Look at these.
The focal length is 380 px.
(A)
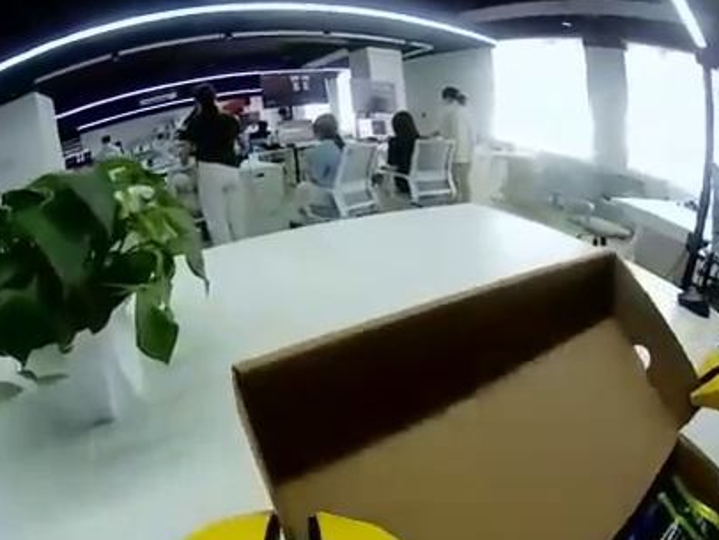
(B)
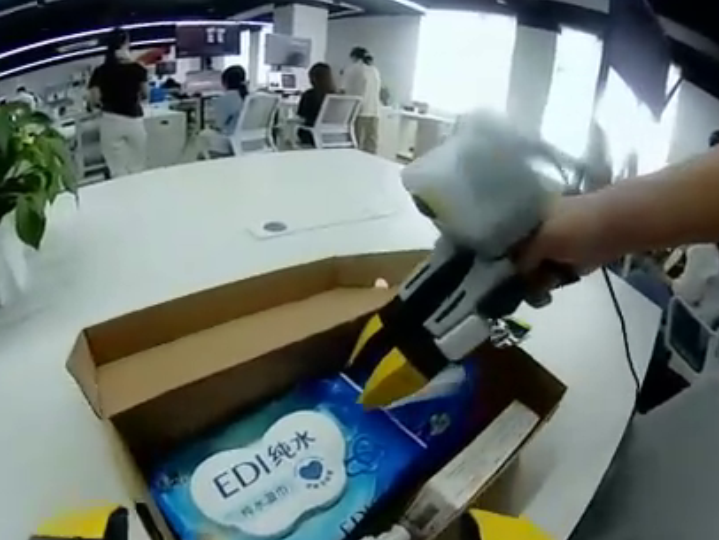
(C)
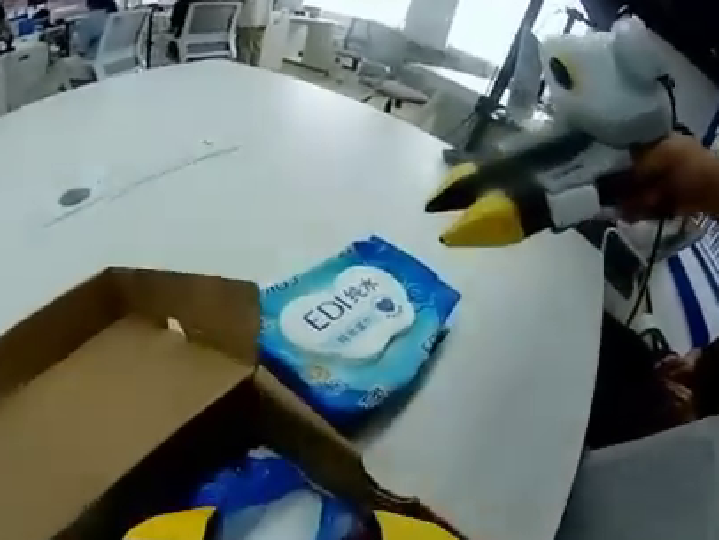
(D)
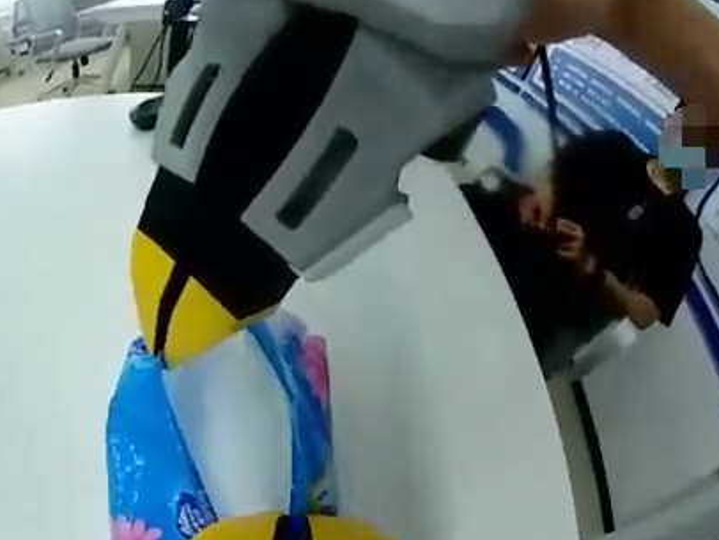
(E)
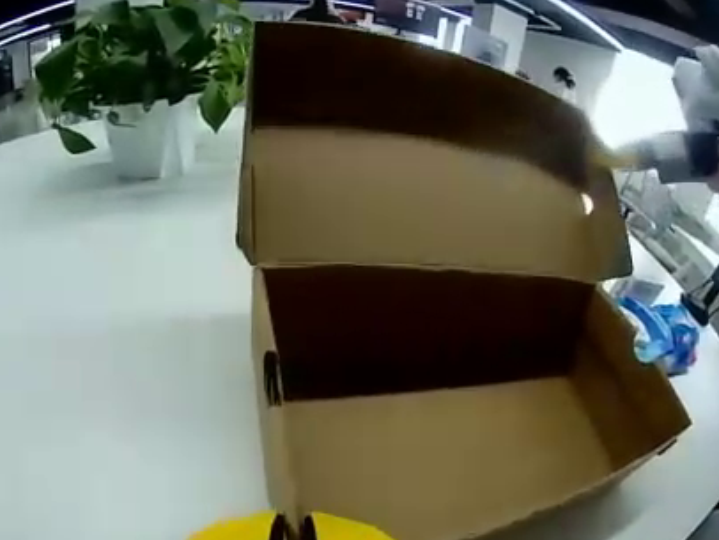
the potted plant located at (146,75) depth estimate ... 36 cm.
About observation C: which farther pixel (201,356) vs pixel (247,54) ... Pixel (247,54).
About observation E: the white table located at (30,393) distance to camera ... 18 cm.
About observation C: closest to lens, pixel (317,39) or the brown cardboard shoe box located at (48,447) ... The brown cardboard shoe box located at (48,447).
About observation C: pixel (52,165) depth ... 39 cm.
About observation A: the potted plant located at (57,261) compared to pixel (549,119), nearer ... The potted plant located at (57,261).
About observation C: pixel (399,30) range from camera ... 359 cm.
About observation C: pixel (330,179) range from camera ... 50 cm.
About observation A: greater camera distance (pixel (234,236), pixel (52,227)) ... Pixel (234,236).
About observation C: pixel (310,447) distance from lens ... 15 cm.
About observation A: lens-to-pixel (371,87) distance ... 349 cm.
